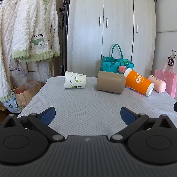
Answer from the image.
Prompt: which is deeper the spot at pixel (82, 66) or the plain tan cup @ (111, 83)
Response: The spot at pixel (82, 66) is more distant.

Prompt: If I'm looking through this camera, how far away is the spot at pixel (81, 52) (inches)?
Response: The depth is 37.5 in.

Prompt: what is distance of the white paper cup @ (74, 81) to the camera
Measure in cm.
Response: It's roughly 37.3 cm from the lens.

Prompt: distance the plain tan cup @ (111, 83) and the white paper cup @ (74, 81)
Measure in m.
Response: Looks like 0.133 m.

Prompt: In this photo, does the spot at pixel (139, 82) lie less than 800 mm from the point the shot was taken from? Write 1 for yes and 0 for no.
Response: 1

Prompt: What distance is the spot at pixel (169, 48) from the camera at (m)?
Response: 0.767 m, roughly.

